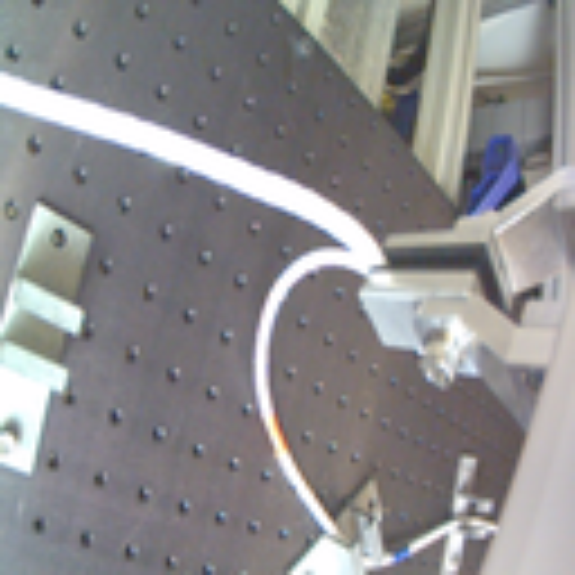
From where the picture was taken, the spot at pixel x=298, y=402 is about 29 cm away.
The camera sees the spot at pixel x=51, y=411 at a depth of 20 cm.
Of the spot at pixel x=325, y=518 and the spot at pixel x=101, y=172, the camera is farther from the spot at pixel x=325, y=518.
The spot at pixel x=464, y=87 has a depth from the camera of 46 cm.
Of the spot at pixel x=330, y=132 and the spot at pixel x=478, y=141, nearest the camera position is the spot at pixel x=330, y=132.
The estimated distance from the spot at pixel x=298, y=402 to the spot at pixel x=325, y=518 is 6 cm.
